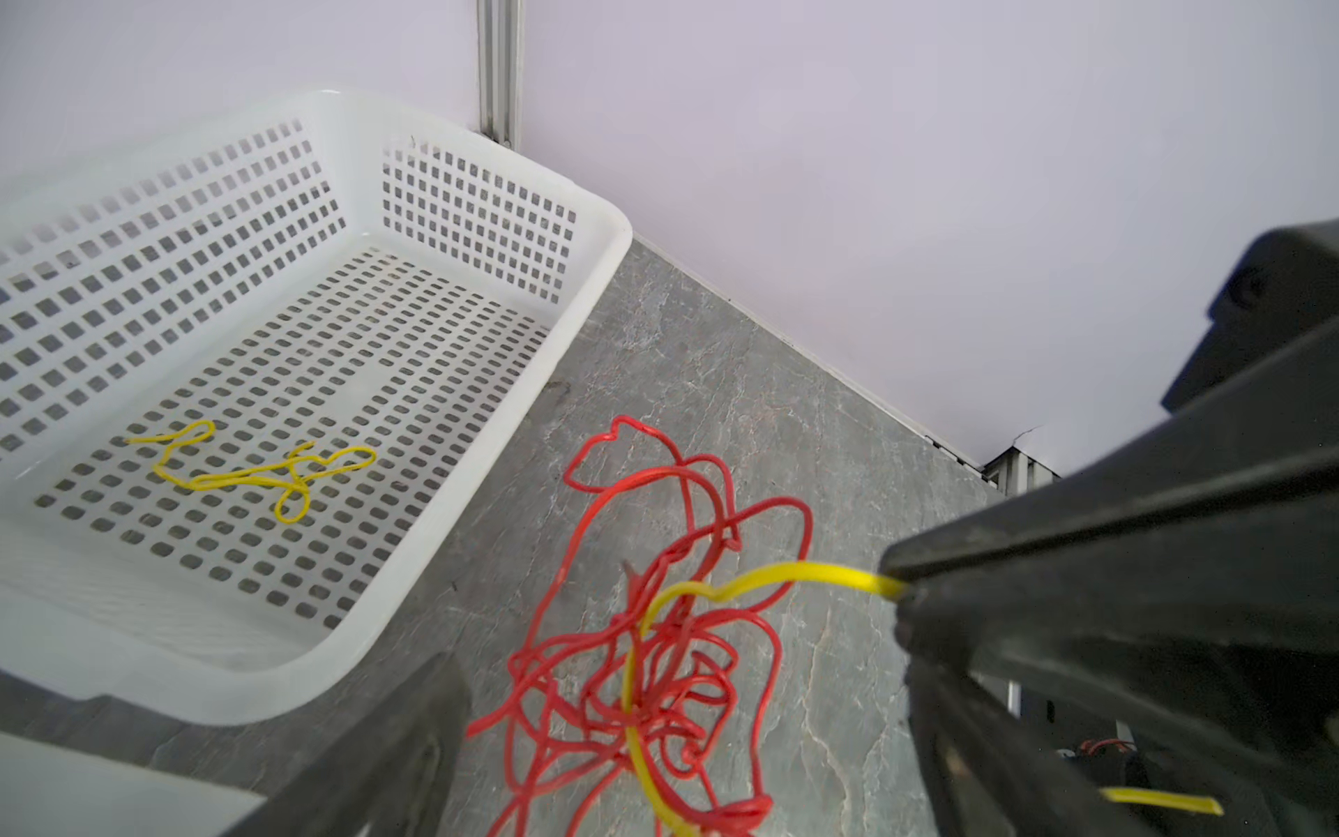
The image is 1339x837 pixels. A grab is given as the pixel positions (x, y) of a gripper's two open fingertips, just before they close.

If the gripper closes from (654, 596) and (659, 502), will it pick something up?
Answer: No

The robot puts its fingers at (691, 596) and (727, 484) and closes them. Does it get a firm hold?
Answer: Yes

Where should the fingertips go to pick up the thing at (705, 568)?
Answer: [[689, 581], [706, 465]]

